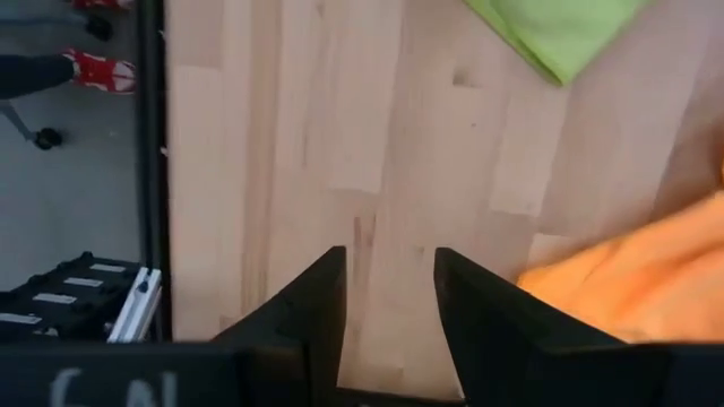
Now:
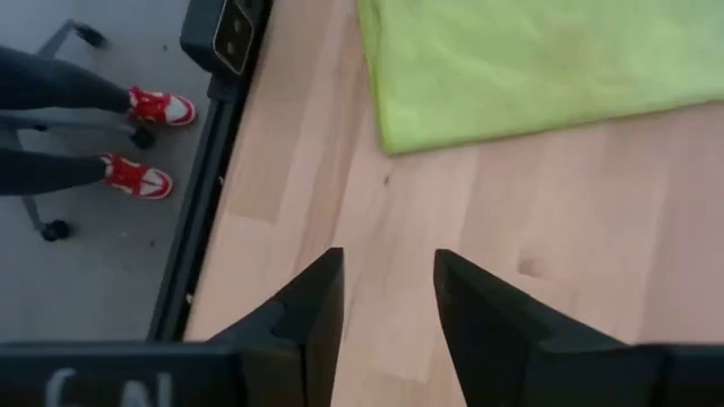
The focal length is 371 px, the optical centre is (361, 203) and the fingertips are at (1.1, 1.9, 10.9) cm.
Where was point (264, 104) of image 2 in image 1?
out of view
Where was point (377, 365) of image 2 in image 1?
[332, 183]
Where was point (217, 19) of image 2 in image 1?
out of view
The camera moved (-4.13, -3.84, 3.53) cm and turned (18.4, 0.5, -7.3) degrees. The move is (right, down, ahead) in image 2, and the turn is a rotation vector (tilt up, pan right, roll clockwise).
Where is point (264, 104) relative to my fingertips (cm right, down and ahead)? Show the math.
Match in image 1: out of view, so can't triangulate
Depth by eye ≈ 29.5 cm
Right of the camera ≈ -7.8 cm
Down from the camera ≈ -8.0 cm
From the fingertips = (right, down, depth) - fingertips = (-7.8, -8.0, 29.5) - (1.1, 1.9, 10.9) = (-8.9, -9.9, 18.6) cm
Would the fingertips close on that exact spot? no
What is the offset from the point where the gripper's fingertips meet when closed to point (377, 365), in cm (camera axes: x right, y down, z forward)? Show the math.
Match in image 1: (332, 183)
Lens distortion: small
Without the rotation = (332, 183) rotated by (-18.4, -0.5, 7.3) degrees = (323, 300)
Parallax in y = 300 - 365 = -65 px
Pixels from centre = 300 - 203 = 97 px
Depth = (focal length · move down - pixels from centre · move ahead) / parallax = (371 · (-3.84) - 97 · 3.53) / (-65) = (-1424.64 - 342.41) / (-65) = -1767.05 / (-65) = 27.2 cm
Right of the camera = (x - centre x) · depth / focal length = (377 - 361) · 27.2 / 371 = 1.2 cm
Down from the camera = (y - centre y) · depth / focal length = (365 - 203) · 27.2 / 371 = 11.9 cm
From the fingertips = (right, down, depth) - fingertips = (1.2, 11.9, 27.2) - (1.1, 1.9, 10.9) = (0.1, 10.0, 16.3) cm
Would the fingertips close on that exact spot? no
